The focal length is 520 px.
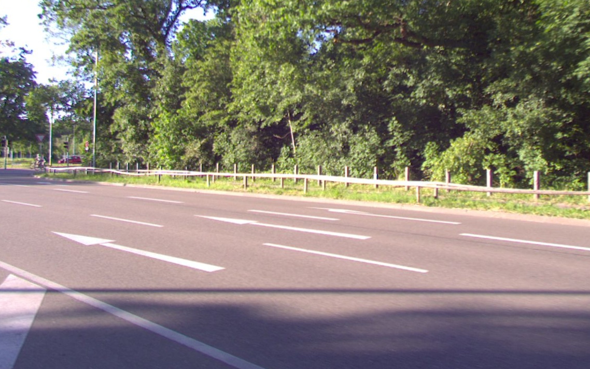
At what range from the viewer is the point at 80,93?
48.7m

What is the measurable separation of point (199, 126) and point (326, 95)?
13.7 meters

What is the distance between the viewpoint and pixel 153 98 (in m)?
39.5

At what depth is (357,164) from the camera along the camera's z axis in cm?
2228

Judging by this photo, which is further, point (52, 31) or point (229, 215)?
point (52, 31)

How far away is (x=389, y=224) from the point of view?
11046 millimetres

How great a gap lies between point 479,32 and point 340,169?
29.7 ft

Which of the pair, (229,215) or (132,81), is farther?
(132,81)

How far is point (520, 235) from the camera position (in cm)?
955

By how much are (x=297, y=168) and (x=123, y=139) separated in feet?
64.5

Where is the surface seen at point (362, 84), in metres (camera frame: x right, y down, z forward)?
(3.25, -4.72, 24.62)

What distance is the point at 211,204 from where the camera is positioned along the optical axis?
15.3m

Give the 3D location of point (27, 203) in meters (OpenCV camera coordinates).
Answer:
(-7.91, 0.53, 15.69)

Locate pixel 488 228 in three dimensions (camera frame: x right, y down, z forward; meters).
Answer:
(3.94, 0.86, 10.47)

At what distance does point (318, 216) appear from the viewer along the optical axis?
12422 millimetres

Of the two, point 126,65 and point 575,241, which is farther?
point 126,65

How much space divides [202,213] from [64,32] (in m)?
38.6

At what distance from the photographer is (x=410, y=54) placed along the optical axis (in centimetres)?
2458

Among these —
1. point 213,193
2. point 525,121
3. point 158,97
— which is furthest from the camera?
point 158,97

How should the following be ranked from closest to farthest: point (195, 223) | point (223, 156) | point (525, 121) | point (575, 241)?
point (575, 241)
point (195, 223)
point (525, 121)
point (223, 156)

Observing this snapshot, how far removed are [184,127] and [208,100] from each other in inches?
89.4

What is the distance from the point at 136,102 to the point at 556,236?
3580 cm

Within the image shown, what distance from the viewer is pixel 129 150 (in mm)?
38955
